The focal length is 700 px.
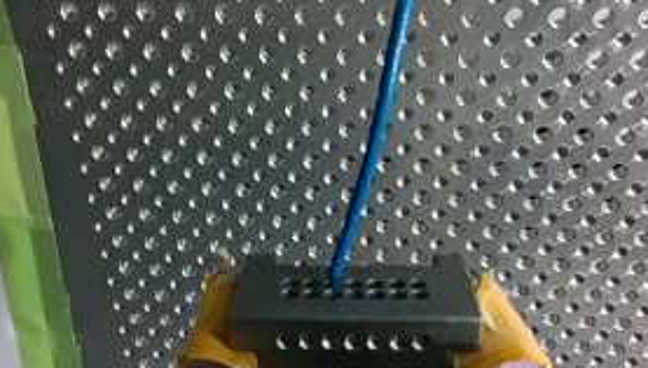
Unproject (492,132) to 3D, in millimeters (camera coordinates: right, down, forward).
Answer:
(87, -27, 362)

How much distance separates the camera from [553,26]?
331mm

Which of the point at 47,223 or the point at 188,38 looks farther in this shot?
the point at 47,223

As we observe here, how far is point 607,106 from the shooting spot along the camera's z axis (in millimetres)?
346

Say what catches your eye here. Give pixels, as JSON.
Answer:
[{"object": "blue cable", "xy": [382, 99]}, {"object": "dark connector", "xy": [354, 305]}]

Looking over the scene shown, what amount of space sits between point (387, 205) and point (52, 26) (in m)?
0.20

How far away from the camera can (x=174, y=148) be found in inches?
15.46

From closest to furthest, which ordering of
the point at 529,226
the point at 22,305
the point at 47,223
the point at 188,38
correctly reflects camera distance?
the point at 188,38 → the point at 529,226 → the point at 47,223 → the point at 22,305

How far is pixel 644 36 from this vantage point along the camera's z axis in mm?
328

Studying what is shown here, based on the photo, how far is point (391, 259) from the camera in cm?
40.9

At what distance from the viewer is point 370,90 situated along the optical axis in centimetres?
35.9

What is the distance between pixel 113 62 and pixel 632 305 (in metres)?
0.32

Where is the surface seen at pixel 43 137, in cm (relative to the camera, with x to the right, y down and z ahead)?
(-15.7, -2.6, 40.1)

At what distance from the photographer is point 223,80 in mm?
368

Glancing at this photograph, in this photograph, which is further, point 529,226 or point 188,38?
point 529,226

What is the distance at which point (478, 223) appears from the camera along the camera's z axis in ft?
1.28

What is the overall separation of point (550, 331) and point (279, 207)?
180 mm
